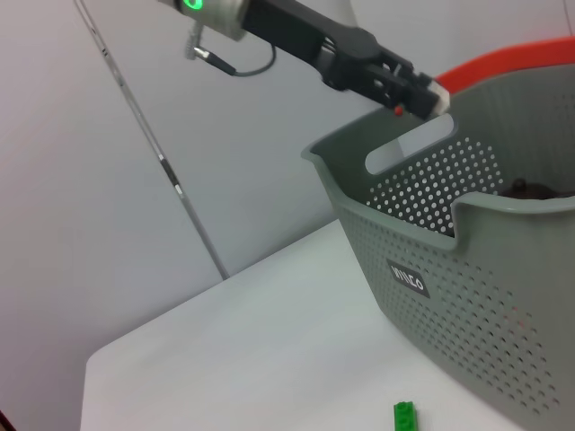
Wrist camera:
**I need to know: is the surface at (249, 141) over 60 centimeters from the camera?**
yes

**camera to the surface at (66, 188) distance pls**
The surface at (66, 188) sits about 75.5 centimeters away.

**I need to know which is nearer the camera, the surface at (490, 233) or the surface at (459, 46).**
Should be the surface at (490, 233).

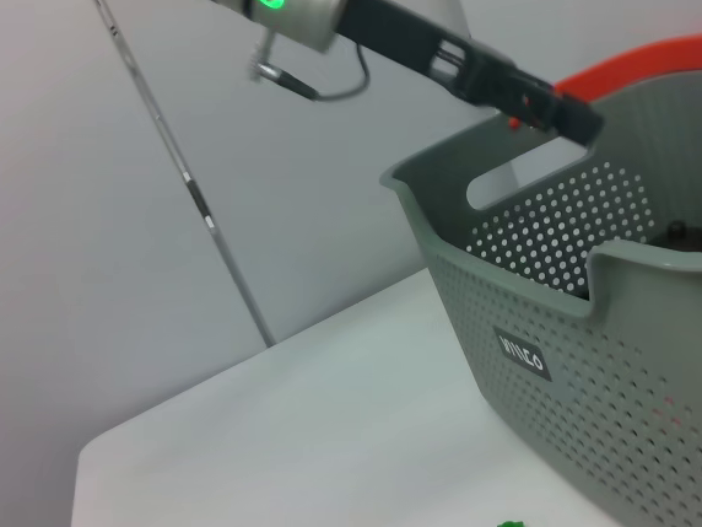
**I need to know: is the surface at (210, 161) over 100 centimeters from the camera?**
no

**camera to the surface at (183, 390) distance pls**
The surface at (183, 390) sits about 84.1 centimeters away.

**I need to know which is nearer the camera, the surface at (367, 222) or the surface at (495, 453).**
Should be the surface at (495, 453).

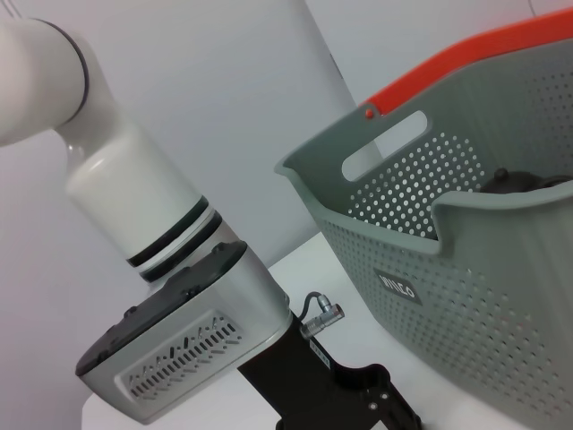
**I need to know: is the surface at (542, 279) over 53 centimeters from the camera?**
no

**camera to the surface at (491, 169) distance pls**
The surface at (491, 169) sits about 59.7 centimeters away.

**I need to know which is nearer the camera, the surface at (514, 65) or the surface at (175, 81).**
Should be the surface at (514, 65).

